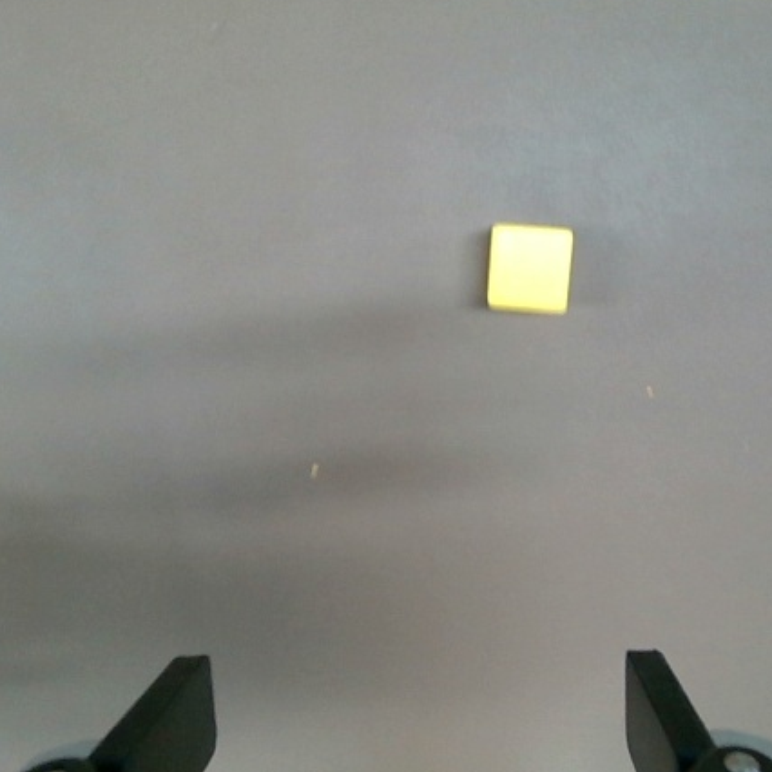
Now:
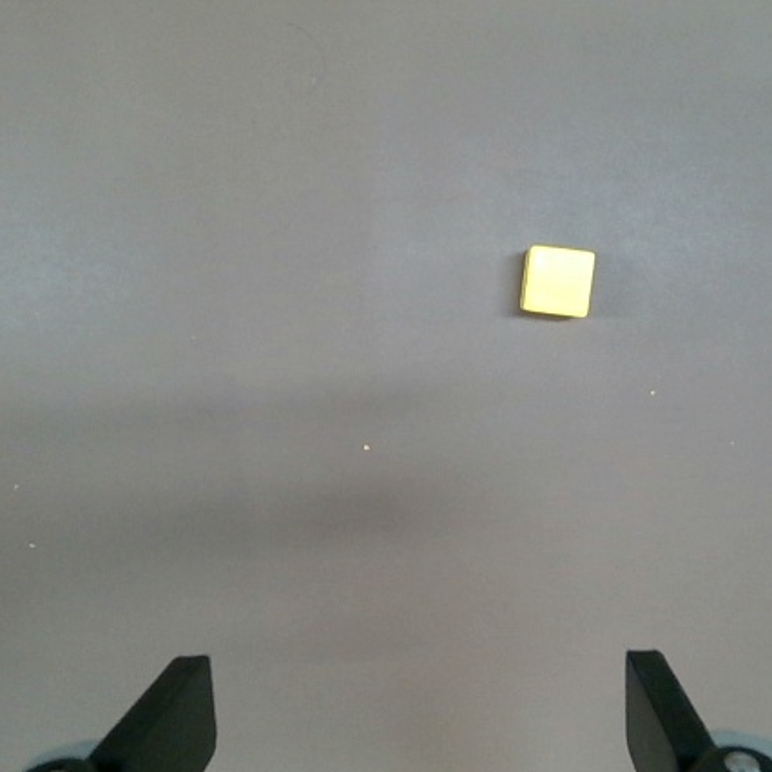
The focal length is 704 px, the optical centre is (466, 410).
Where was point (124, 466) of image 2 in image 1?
[39, 502]
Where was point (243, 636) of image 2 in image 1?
hidden
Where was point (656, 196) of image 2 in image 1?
[648, 152]
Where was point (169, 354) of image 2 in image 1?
[76, 372]
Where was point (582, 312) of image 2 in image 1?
[560, 305]
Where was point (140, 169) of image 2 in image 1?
[15, 150]
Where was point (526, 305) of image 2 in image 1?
[492, 298]
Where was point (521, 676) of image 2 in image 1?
[510, 712]
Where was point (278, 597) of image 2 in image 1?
[230, 638]
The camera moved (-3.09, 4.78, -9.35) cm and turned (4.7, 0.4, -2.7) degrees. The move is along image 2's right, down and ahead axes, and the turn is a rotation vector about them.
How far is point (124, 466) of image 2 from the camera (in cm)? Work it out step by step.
Match in image 1: (39, 502)
Lens distortion: small
Corrected for the turn = (39, 502) rotated by (-4.7, -0.4, 2.7) degrees = (21, 541)
Parallax in x = 21 - 124 = -103 px
Pixels from centre = 21 - 466 = -445 px
Depth = (focal length * move right - pixels from centre * move ahead) / parallax = (704 * (-3.09) - (-445) * (-9.35)) / (-103) = (-2175.36 - 4160.75) / (-103) = -6336.11 / (-103) = 61.5 cm
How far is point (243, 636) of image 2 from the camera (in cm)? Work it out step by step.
Match in image 1: hidden, so can't triangulate
Estimated depth ≈ 63.0 cm
